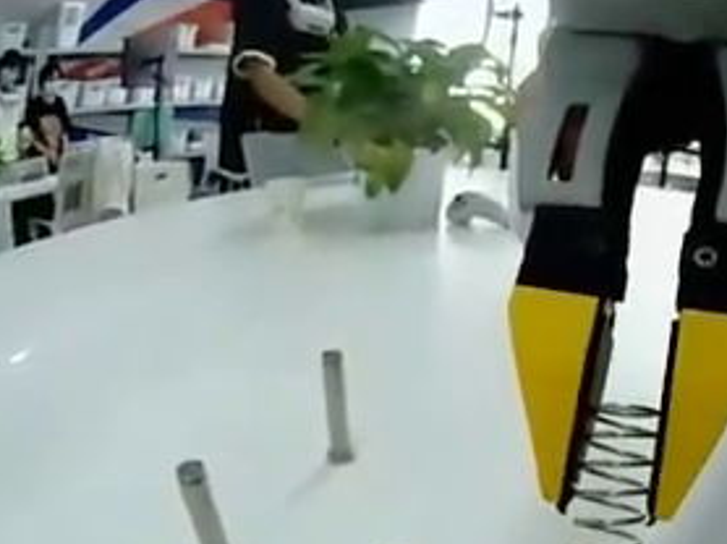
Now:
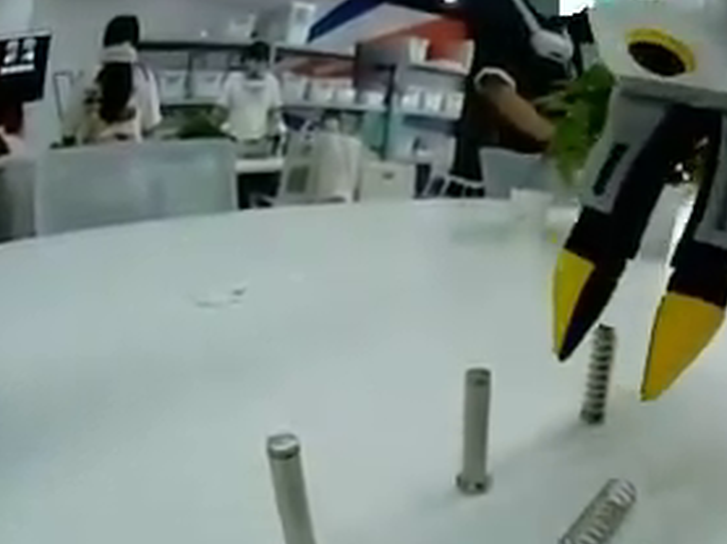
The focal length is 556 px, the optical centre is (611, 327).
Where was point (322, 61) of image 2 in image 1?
[93, 62]
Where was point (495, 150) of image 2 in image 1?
[258, 135]
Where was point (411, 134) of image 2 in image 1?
[184, 127]
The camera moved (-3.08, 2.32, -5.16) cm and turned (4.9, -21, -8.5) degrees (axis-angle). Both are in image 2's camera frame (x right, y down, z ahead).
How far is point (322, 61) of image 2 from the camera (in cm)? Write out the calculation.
In image 1: (93, 62)
Lens distortion: too large to triangulate
Estimated depth ~ 402.1 cm
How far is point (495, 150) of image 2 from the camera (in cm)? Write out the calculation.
In image 1: (258, 135)
Lens distortion: too large to triangulate
Estimated depth ~ 153.7 cm
